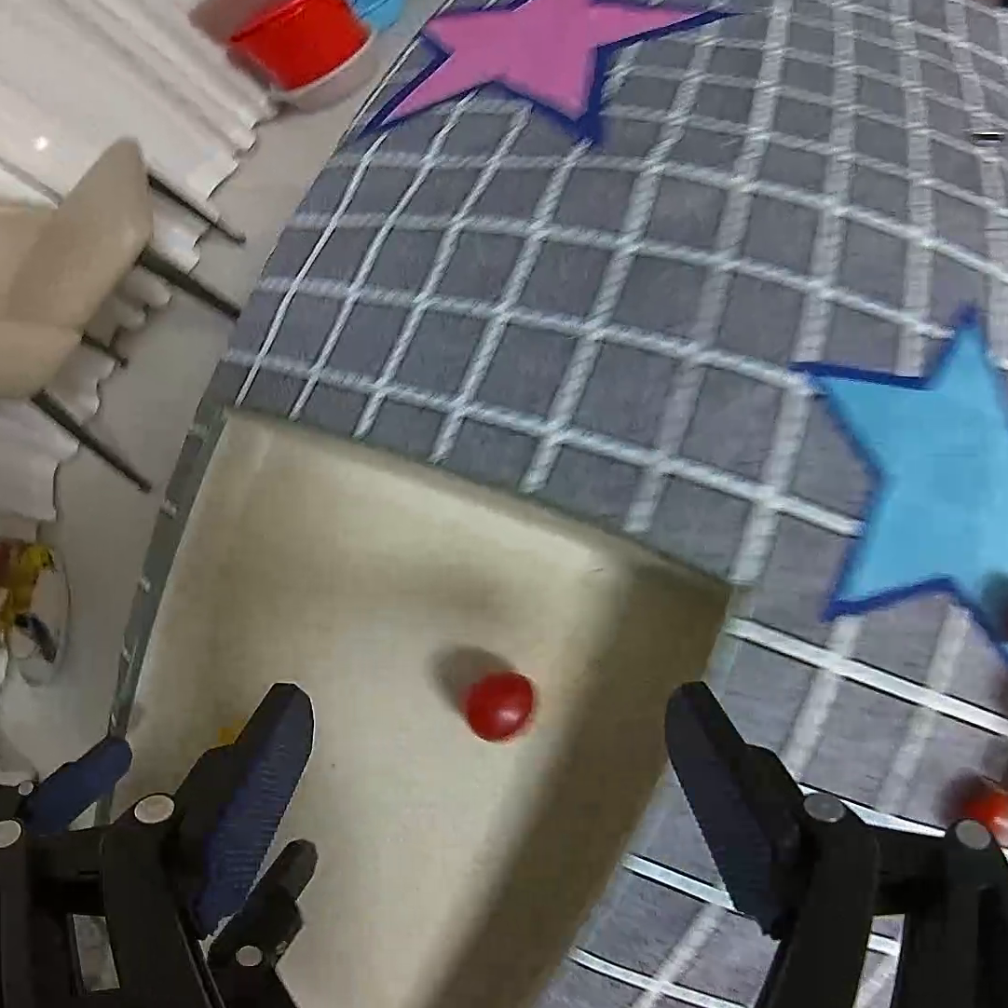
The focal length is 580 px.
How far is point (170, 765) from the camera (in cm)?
23.5
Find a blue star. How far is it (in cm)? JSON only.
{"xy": [959, 476], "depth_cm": 14.4}
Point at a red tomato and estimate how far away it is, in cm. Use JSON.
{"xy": [497, 705], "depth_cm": 16.8}
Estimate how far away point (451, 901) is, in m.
0.179
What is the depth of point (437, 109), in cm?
25.0
